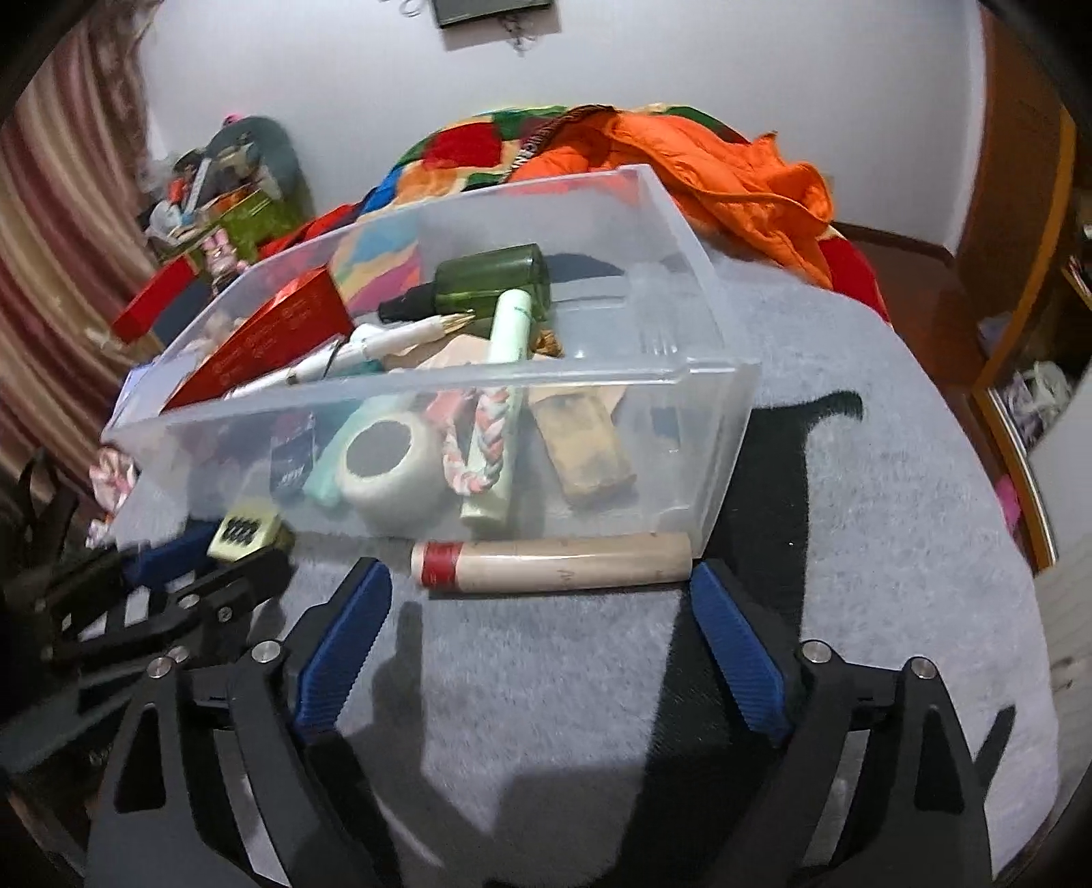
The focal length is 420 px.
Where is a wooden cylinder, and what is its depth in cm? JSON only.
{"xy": [560, 562], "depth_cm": 11.5}
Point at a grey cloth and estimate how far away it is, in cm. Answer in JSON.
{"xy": [888, 513], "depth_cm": 11.2}
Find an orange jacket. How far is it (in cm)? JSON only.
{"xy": [738, 171], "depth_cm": 34.1}
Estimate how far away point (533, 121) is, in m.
0.61
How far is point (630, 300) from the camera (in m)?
0.21
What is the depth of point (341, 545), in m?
0.14
